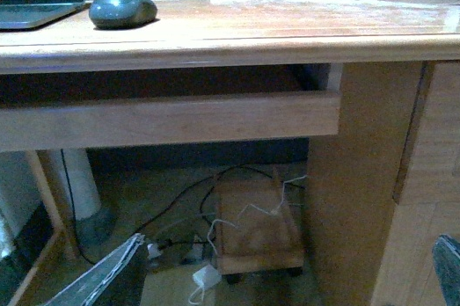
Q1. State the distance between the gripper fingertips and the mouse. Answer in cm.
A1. 37.5 cm

